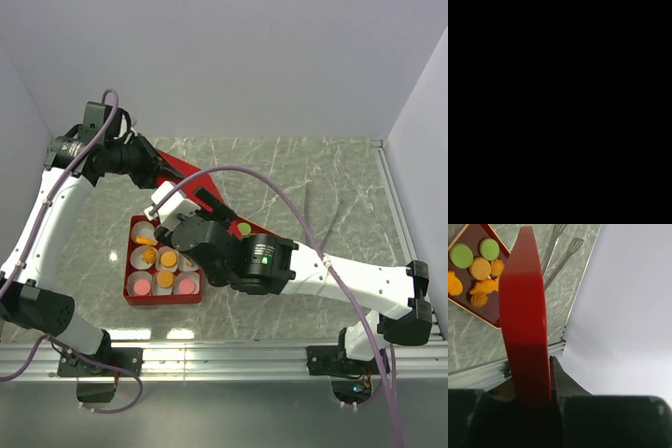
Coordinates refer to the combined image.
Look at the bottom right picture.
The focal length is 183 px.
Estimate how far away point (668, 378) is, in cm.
70.4
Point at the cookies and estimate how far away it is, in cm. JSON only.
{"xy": [480, 268], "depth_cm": 39.2}
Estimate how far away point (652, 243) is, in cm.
67.3
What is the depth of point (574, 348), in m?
0.930
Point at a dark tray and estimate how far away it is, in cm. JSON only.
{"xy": [475, 234], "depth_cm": 36.3}
